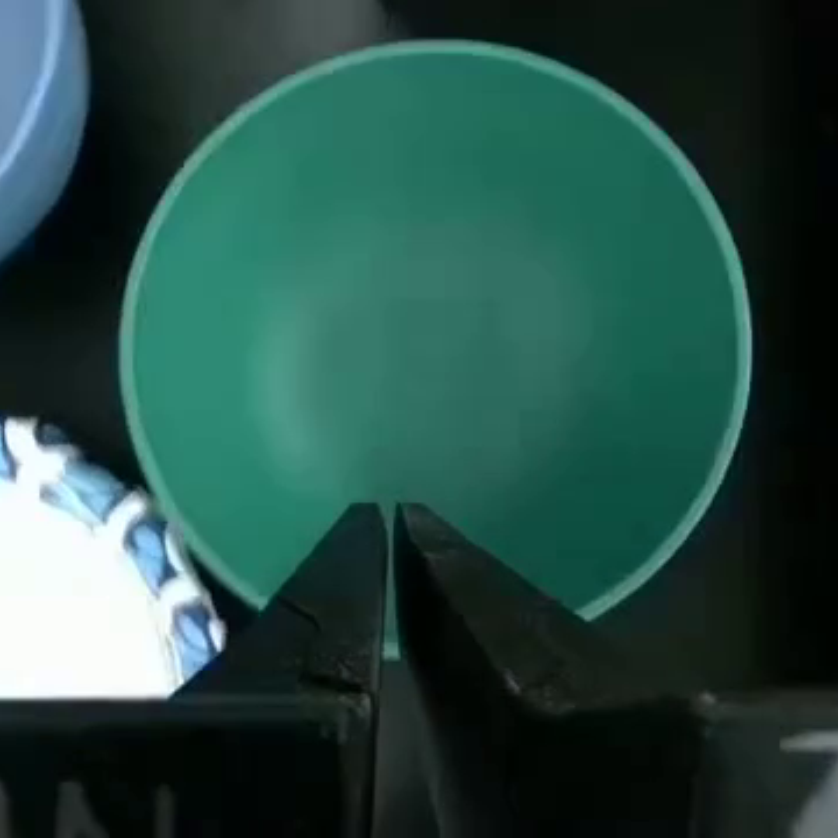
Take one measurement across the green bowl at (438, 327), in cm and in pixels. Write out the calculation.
True size: about 15.0 cm
Edges: (125, 310), (750, 340)
Size in pixels = sqrt((750 - 125)^2 + (340 - 310)^2) = 626 px
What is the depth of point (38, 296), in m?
0.271
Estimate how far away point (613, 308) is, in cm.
21.3
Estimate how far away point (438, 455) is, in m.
0.238
